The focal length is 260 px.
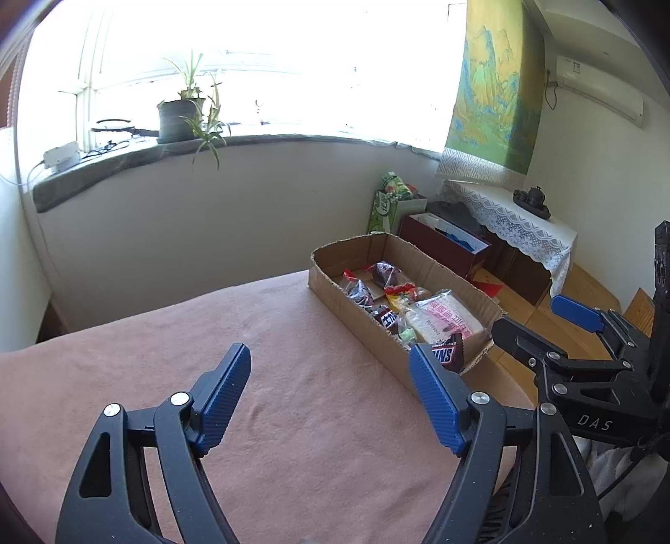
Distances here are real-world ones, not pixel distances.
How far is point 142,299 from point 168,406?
0.785m

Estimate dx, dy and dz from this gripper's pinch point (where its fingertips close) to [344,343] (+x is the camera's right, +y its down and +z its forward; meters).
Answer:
(0.018, 0.047, 0.188)

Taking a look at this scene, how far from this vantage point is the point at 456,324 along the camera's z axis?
29.8cm

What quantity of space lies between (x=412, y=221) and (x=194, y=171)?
2.397 ft

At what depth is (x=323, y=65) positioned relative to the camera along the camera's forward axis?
46.05 inches

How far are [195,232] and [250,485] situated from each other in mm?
656

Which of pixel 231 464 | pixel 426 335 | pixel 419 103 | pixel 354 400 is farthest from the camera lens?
pixel 419 103

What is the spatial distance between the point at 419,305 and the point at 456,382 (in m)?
0.238

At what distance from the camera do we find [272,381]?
0.262 metres

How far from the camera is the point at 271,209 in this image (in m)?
0.754

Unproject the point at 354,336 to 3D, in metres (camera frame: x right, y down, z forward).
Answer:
(0.031, 0.076, 0.328)

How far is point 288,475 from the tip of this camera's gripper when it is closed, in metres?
0.153

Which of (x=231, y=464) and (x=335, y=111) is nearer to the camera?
(x=231, y=464)

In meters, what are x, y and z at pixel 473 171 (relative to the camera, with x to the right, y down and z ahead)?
(0.788, -0.584, 1.168)

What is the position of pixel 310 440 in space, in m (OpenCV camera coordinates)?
(-0.018, 0.155, 0.211)

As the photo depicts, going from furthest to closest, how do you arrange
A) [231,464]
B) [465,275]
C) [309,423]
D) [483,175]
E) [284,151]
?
[483,175]
[465,275]
[284,151]
[309,423]
[231,464]

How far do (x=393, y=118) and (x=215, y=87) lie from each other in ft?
5.202

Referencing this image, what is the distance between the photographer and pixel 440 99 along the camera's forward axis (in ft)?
5.448

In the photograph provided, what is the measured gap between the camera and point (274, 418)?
0.226 metres

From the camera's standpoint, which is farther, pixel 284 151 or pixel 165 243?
pixel 284 151

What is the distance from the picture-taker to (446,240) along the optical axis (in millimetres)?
794

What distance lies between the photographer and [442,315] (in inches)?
11.98

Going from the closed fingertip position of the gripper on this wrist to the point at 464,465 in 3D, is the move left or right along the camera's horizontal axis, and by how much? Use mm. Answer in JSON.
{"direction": "right", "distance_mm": 35}

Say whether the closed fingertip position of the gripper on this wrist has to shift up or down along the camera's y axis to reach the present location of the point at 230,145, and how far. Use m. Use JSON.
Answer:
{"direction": "up", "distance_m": 0.383}

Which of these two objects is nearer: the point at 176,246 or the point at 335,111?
the point at 176,246

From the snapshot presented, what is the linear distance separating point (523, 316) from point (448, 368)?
2.840 feet

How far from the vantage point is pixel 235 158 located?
0.604 metres
